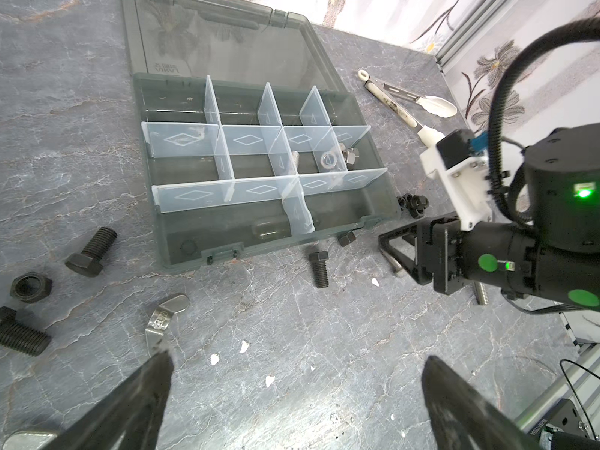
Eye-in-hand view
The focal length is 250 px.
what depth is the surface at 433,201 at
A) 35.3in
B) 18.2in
B

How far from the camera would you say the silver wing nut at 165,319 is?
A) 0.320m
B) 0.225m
B

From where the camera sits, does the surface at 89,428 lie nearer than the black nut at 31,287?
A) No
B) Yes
B

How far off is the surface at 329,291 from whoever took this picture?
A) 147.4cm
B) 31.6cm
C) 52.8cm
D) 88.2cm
B

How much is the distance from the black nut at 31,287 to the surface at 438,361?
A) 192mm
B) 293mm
B

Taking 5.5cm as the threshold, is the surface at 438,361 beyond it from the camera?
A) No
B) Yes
B

